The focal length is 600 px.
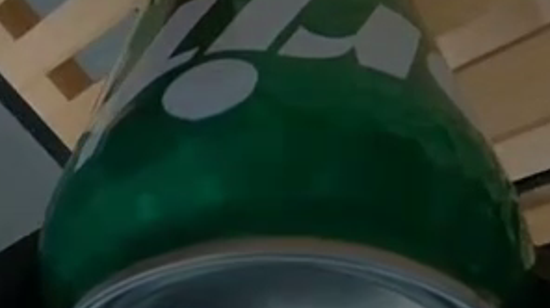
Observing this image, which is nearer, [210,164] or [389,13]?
[210,164]

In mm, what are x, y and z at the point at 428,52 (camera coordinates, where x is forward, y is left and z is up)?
(92, -23, 15)

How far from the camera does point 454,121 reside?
7.9cm

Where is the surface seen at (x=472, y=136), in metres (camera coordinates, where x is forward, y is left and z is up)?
(0.081, -0.026, 0.002)

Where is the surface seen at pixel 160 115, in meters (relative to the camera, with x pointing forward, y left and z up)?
(0.074, 0.014, 0.005)

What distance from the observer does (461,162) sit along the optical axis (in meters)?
0.075

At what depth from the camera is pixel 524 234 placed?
0.084 m

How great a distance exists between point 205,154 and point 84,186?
0.018 m

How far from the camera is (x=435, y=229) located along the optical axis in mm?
69

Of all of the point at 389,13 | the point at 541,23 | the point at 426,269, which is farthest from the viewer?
the point at 541,23

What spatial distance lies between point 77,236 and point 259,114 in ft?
0.089

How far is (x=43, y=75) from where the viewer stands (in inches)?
8.07

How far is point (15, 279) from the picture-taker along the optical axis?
0.242ft

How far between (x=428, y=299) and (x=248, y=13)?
0.147ft

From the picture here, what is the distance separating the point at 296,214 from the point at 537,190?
0.488ft

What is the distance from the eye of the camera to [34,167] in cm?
165.8

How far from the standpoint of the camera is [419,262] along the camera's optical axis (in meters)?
0.067

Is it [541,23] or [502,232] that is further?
[541,23]

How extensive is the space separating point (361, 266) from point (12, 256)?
4.8 cm

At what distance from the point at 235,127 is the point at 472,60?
12.0 centimetres

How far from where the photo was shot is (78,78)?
0.674 feet

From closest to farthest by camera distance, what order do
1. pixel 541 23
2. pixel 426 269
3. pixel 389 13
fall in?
pixel 426 269, pixel 389 13, pixel 541 23
